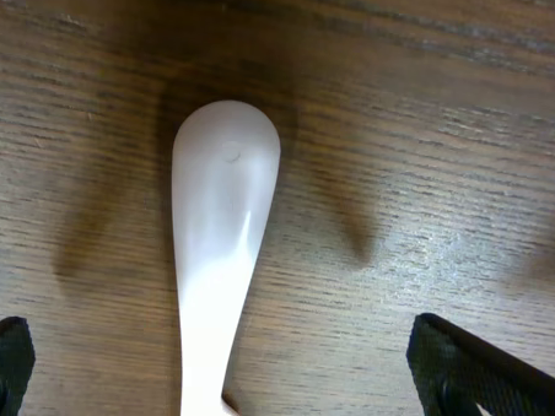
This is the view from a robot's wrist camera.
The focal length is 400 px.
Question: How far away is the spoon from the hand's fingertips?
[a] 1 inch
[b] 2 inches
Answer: b

